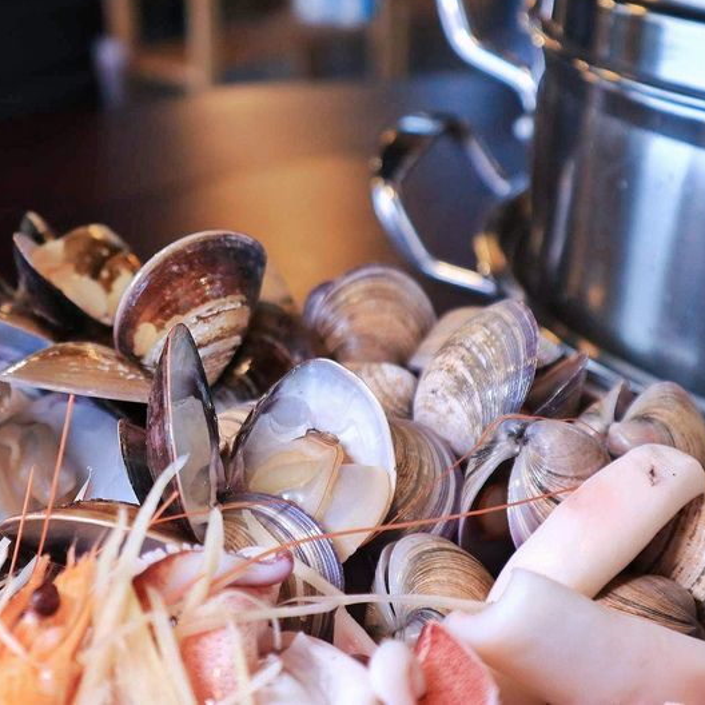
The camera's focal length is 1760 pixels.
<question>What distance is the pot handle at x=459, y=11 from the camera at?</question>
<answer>54.1 cm or so.</answer>
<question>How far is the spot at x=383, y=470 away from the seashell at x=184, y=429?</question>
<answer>4.3 cm</answer>
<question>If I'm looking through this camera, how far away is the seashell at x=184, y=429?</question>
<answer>Roughly 34.0 cm.</answer>
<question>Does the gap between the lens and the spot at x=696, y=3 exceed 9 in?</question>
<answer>Yes</answer>
